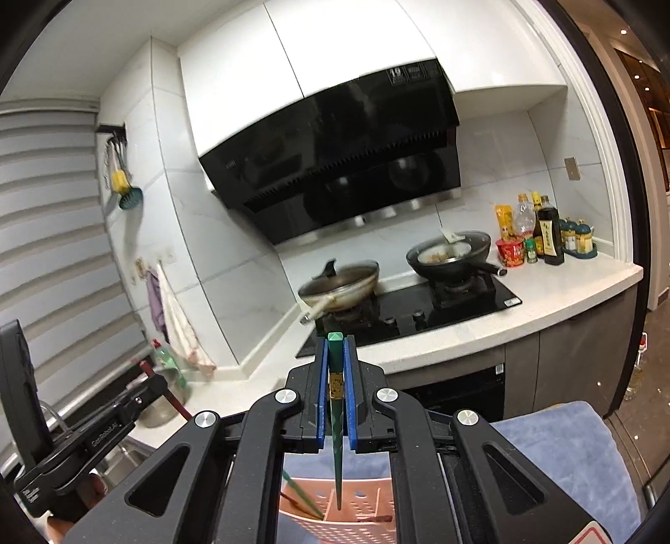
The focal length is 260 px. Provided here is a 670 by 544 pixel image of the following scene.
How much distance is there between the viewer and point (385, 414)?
71mm

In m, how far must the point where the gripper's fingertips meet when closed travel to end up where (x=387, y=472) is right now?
0.41

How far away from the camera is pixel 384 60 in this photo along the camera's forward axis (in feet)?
1.92

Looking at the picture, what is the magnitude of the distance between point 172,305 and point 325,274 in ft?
1.84

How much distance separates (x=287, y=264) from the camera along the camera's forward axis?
1295 mm

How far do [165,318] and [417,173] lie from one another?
1077mm

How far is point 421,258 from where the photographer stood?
36.55 inches

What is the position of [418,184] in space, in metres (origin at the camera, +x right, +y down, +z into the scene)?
(0.325, -0.385, 0.951)

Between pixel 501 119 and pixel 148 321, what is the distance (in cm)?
181.2

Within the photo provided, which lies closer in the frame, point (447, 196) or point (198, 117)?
point (198, 117)

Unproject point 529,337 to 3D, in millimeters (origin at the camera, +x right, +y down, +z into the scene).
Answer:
(540, 158, 569)

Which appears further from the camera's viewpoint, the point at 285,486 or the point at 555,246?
the point at 555,246

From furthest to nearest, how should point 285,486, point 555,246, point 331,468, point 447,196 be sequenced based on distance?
point 447,196 → point 555,246 → point 331,468 → point 285,486

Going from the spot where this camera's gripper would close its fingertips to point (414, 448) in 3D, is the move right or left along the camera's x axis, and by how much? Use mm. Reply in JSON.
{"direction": "right", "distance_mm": 18}

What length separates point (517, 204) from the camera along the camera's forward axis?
3.158 feet

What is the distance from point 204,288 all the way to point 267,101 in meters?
0.66

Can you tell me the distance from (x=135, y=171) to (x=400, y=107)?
3.112 feet

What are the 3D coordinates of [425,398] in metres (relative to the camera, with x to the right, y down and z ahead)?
(0.267, 0.352, 0.693)

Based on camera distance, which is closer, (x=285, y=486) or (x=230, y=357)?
(x=285, y=486)

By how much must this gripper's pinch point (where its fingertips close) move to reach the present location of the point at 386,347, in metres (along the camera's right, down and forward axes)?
(0.143, 0.156, 0.600)

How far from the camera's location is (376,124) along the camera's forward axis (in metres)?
0.70

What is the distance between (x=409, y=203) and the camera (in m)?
1.02

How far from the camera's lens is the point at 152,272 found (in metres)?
0.77

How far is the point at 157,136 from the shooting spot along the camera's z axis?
62.2 centimetres

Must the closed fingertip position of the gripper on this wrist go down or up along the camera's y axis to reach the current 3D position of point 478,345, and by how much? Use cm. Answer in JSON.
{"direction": "down", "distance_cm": 13.3}

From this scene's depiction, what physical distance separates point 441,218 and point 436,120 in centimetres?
49.2

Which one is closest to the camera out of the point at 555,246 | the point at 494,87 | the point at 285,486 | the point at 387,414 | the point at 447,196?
the point at 387,414
